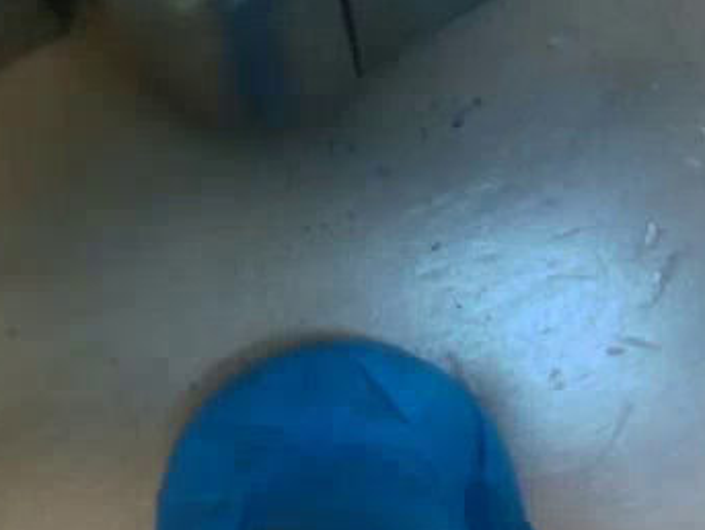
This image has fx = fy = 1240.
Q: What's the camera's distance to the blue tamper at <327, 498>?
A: ~13.4 centimetres
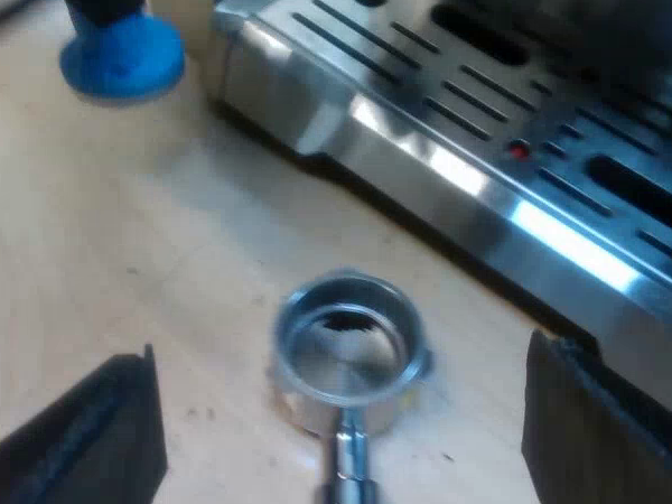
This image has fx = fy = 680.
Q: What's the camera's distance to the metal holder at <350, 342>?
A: ~28.7 centimetres
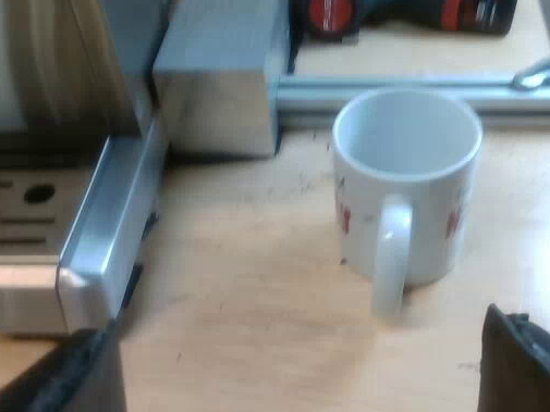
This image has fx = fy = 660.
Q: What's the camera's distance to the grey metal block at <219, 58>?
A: ~46.2 centimetres
